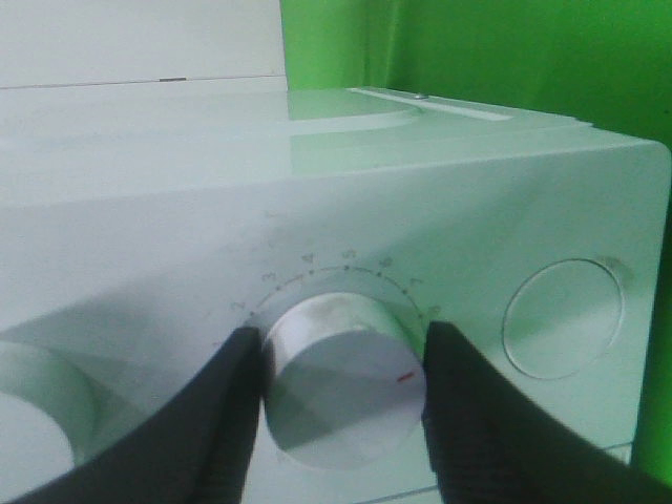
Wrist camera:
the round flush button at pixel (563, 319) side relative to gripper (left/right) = right
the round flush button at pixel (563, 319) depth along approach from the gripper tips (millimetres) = 15
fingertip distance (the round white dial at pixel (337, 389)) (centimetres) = 1
